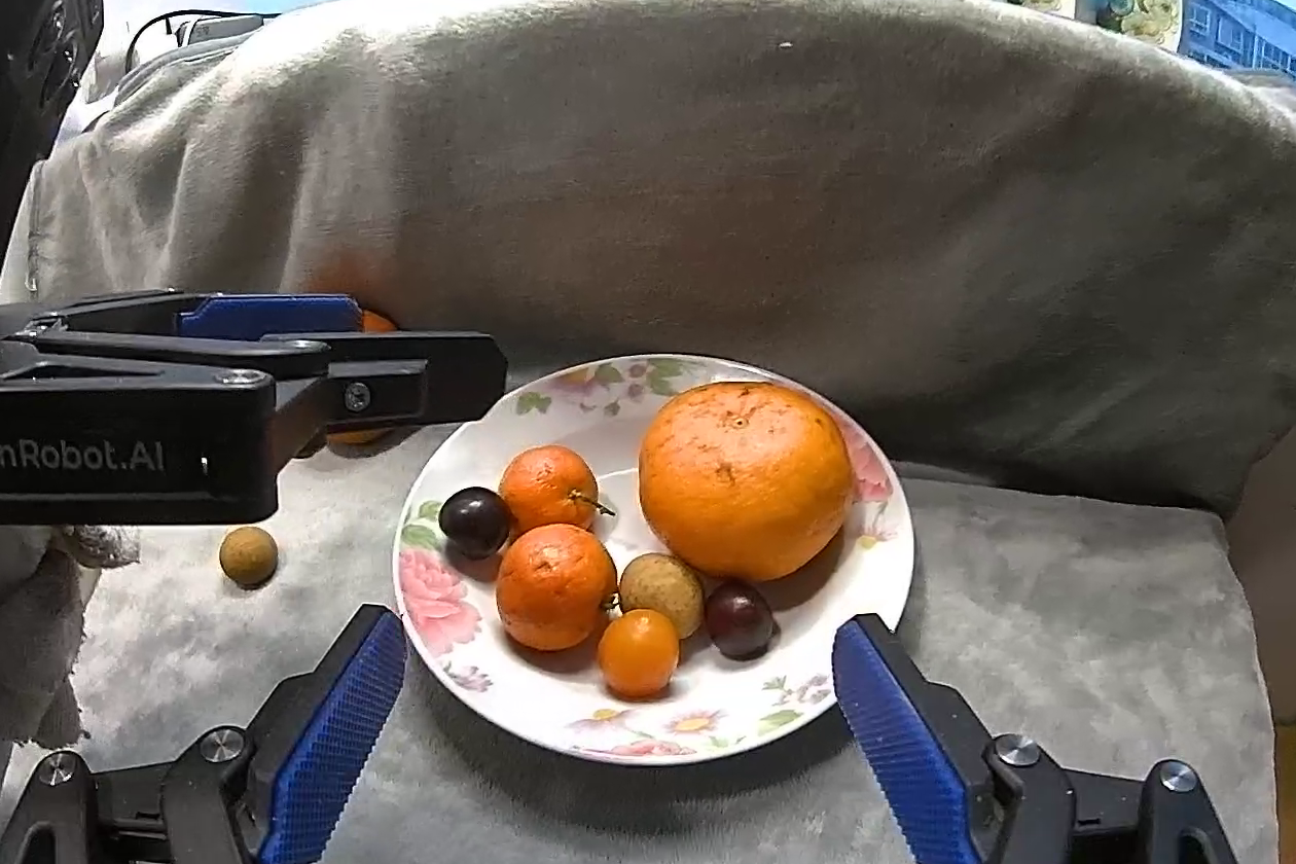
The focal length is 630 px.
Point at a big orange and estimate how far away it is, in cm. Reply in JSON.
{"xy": [744, 476], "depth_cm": 18.4}
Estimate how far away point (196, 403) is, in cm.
6.8
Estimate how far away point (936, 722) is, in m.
0.08
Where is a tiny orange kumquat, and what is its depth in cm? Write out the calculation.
Location: (639, 652)
Opposite edges: (597, 655), (679, 655)
Apparent size = 679 - 597 = 82 px
True size ≈ 2.4 cm
Distance from the camera = focal length * true size / apparent size = 630 * 2.4 / 82 = 18.4 cm
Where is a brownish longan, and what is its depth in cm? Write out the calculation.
Location: (659, 592)
Opposite edges: (623, 570), (703, 612)
Apparent size = sqrt((703 - 623)^2 + (612 - 570)^2) = 90 px
True size ≈ 2.9 cm
Distance from the camera = focal length * true size / apparent size = 630 * 2.9 / 90 = 20.3 cm
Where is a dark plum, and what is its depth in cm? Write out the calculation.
Location: (473, 523)
Opposite edges: (447, 537), (507, 507)
Apparent size = sqrt((507 - 447)^2 + (537 - 507)^2) = 67 px
True size ≈ 2.3 cm
Distance from the camera = focal length * true size / apparent size = 630 * 2.3 / 67 = 21.6 cm
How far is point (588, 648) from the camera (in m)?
0.20
